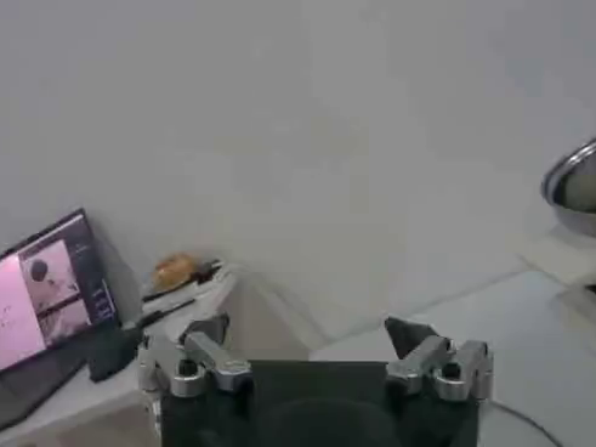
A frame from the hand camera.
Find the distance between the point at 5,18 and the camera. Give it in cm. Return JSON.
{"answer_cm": 73.2}

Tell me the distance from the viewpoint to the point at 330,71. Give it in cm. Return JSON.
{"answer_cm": 64.8}

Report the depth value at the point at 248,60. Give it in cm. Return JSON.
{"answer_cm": 66.9}

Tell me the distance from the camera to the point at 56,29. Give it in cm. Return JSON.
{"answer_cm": 72.0}

